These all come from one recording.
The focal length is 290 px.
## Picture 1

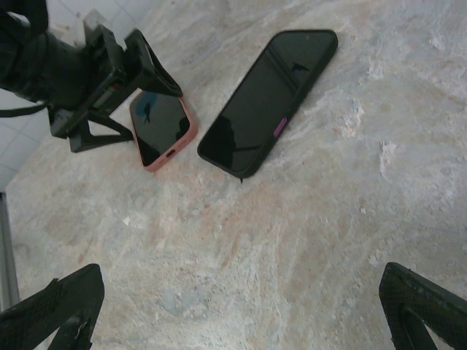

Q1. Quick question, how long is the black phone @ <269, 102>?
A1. 148 millimeters

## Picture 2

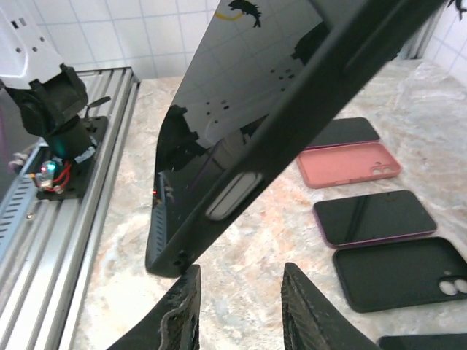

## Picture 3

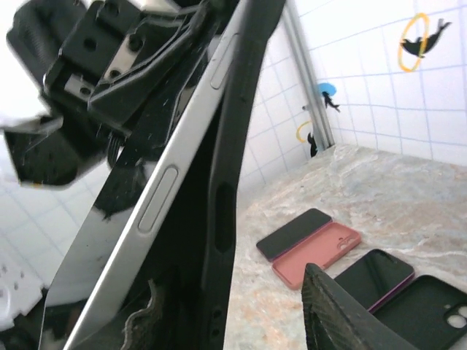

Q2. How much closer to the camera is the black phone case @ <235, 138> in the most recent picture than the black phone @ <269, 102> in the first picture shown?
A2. 170 millimeters

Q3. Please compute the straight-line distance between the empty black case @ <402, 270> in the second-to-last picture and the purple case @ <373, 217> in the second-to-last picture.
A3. 73 millimeters

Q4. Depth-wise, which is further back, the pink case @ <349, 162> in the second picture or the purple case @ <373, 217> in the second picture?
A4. the pink case

